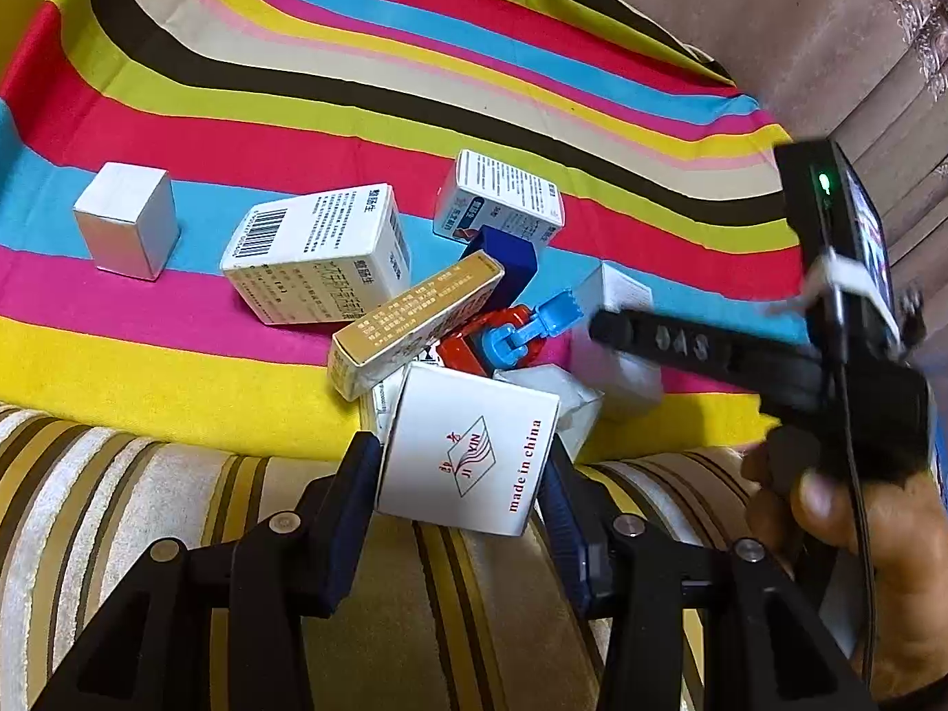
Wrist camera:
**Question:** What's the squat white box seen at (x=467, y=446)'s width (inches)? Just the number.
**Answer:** 1.5

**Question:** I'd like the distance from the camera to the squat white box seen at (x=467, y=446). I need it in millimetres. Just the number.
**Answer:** 101

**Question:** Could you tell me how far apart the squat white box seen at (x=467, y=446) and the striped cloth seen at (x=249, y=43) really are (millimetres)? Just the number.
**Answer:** 381

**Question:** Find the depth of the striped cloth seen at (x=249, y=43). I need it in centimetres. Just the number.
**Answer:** 27.9

